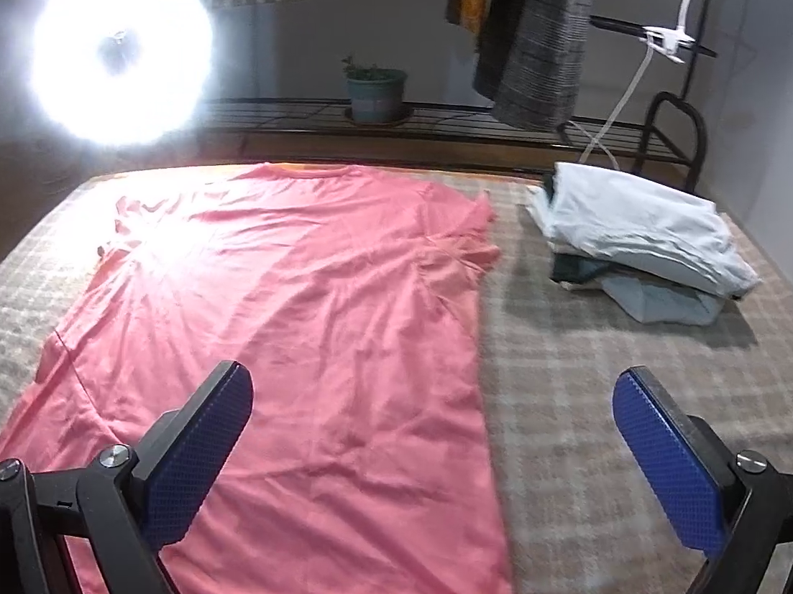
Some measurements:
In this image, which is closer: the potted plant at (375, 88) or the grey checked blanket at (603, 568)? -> the grey checked blanket
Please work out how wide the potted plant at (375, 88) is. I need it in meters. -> 0.139 meters
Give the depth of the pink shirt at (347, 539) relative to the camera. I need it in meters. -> 0.219 meters
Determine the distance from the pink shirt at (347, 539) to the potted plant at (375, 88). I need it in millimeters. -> 960 millimeters
